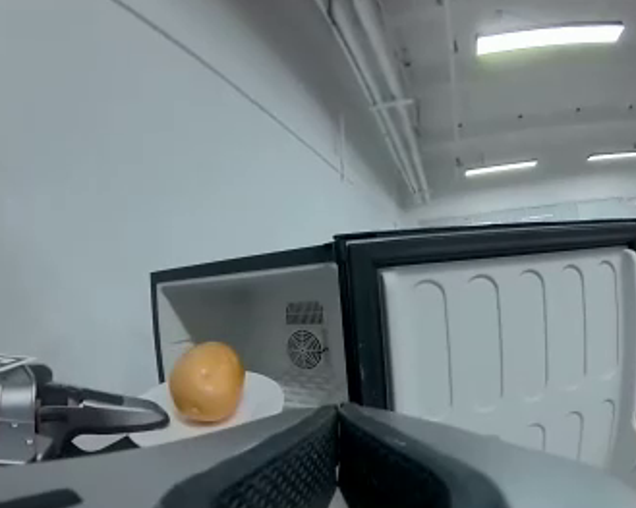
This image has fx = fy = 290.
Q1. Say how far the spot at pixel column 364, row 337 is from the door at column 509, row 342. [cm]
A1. 15.1

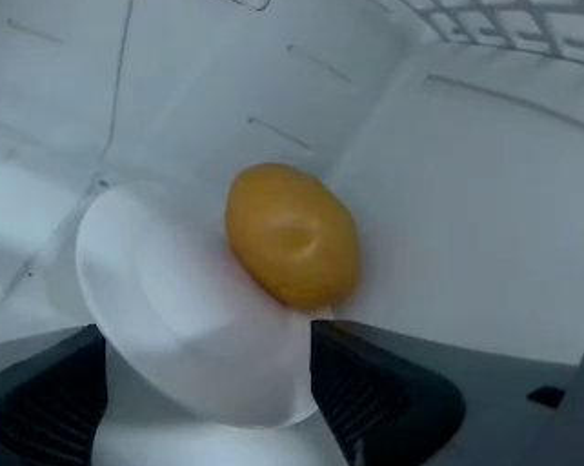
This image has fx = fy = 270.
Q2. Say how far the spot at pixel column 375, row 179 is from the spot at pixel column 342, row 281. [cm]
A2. 8.4

